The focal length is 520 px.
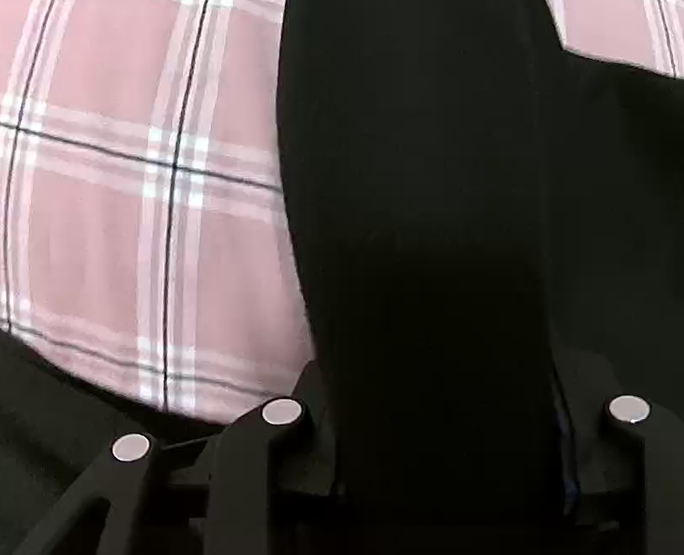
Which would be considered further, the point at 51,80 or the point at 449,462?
the point at 51,80

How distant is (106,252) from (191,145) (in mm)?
62

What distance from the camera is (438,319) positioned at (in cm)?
8.1

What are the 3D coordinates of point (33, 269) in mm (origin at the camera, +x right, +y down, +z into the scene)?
(-147, 3, 215)

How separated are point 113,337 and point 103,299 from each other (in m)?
0.017

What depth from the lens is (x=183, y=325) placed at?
220 mm

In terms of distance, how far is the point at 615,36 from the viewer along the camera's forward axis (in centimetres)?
24.5

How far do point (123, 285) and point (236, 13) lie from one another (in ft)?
0.453

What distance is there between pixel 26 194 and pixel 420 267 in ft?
0.712

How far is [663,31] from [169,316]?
32.0cm

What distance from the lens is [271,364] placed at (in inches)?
8.74

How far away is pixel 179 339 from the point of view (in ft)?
0.721

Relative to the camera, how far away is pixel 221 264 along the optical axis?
0.223m

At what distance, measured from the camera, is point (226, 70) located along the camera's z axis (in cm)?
22.6

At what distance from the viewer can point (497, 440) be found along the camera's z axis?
80mm

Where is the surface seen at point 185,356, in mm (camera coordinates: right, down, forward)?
(-69, 36, 219)

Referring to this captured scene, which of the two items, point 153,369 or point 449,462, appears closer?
point 449,462

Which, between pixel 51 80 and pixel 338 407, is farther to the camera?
pixel 51 80

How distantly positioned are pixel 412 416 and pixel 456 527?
0.022 metres

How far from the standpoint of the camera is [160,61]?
0.224 meters

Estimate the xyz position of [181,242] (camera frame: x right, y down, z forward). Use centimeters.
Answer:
(-7.1, -1.3, 22.2)
